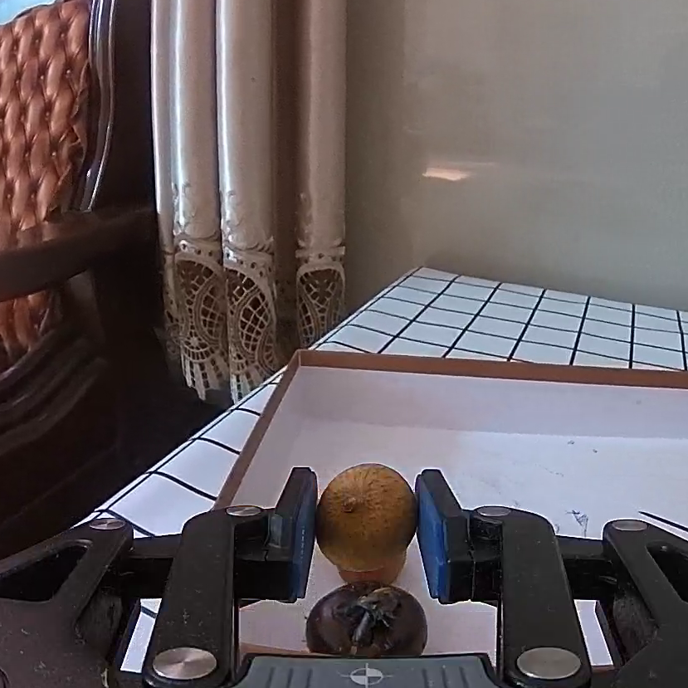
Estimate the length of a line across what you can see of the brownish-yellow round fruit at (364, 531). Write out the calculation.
True size ≈ 2.5 cm
Endpoints: (359, 574), (373, 464)
Size in the image = √((373 − 359)² + (574 − 464)²) = 111 px
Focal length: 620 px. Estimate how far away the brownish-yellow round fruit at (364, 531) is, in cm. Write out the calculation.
Distance = focal length × true size / size in the image = 620 × 2.5 / 111 = 14.0 cm
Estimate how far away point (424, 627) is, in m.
0.21
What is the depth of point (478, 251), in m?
0.68
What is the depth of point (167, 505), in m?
0.29
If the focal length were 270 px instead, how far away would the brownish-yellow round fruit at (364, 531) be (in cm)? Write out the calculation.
Distance = focal length × true size / size in the image = 270 × 2.5 / 111 = 6.1 cm
